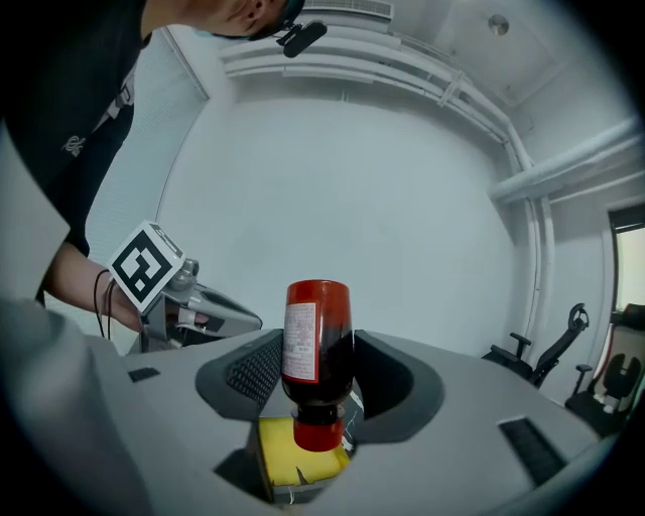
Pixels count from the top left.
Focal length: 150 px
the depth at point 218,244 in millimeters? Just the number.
864
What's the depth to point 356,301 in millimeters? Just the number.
927
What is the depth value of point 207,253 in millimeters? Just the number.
848
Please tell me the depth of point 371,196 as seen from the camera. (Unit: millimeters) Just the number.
972
